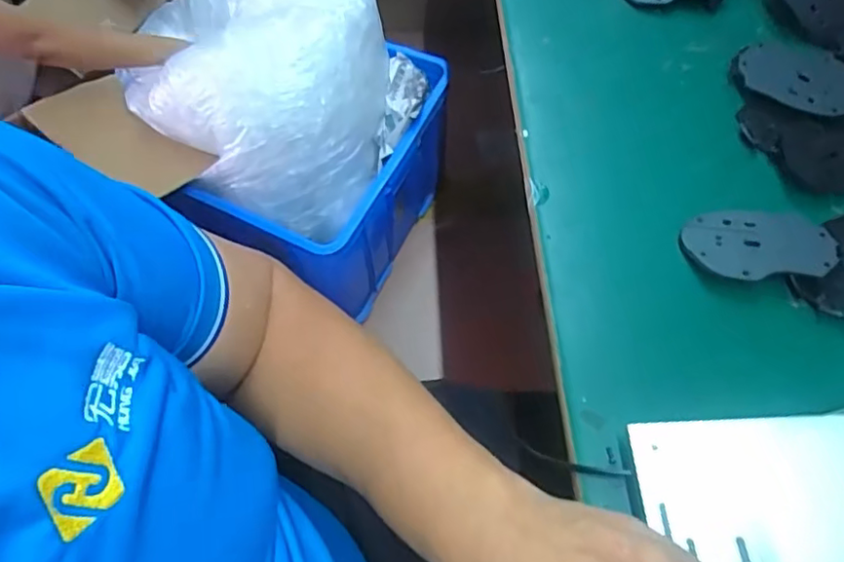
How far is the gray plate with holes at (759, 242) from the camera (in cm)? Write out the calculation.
Edges: (680, 246), (837, 246)
Actual span ≈ 13.0 cm
Span in pixels = 837 − 680 = 157 px
Focal length ≈ 600 px
Depth = focal length × actual span ÷ span in pixels = 600 × 13.0 ÷ 157 = 49.7 cm
